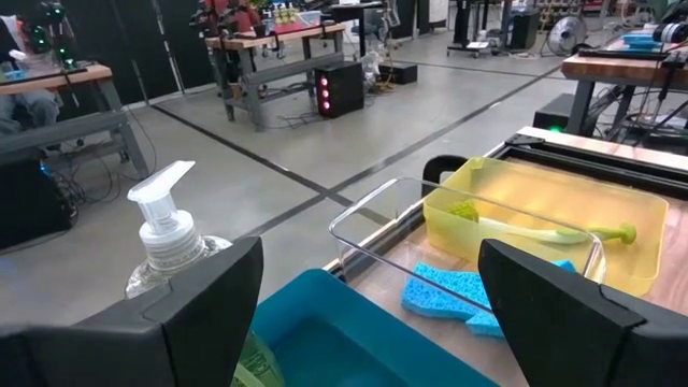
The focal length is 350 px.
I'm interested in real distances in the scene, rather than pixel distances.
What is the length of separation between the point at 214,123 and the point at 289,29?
137.6 cm

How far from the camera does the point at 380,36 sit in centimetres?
432.9

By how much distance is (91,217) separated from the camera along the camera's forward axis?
2.38 m

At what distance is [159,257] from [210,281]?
0.13m

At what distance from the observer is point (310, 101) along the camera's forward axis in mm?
4216

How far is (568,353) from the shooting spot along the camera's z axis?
71mm

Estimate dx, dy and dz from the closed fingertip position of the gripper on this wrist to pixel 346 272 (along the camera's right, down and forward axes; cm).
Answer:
(-0.9, 8.0, 34.0)

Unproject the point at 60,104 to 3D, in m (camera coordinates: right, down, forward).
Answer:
(-2.019, -0.646, 2.433)

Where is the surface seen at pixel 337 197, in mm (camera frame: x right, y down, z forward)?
(-61, 8, 2361)

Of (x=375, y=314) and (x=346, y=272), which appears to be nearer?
(x=375, y=314)

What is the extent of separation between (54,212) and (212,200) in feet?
3.18

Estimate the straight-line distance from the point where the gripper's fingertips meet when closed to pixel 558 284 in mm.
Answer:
50

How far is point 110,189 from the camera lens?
8.936 feet

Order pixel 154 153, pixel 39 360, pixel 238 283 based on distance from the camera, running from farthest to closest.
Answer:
pixel 154 153 > pixel 238 283 > pixel 39 360

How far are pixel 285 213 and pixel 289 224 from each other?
0.14m

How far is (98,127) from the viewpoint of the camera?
240.8cm

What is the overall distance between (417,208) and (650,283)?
11.20 inches

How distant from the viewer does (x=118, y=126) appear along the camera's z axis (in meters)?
2.54

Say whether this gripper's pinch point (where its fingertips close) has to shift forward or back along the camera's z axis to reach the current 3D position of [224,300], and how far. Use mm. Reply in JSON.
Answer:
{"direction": "back", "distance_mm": 31}

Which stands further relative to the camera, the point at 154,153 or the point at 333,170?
the point at 154,153

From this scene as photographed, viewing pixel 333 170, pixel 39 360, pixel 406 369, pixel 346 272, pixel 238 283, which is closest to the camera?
pixel 39 360

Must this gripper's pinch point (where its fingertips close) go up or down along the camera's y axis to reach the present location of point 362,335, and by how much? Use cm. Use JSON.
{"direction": "down", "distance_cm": 12.8}

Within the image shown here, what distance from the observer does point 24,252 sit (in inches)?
82.45

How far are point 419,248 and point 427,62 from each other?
211.51 inches

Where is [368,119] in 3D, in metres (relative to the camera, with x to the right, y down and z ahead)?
(0.226, -0.781, 3.568)

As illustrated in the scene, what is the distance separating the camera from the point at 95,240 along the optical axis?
2150 millimetres
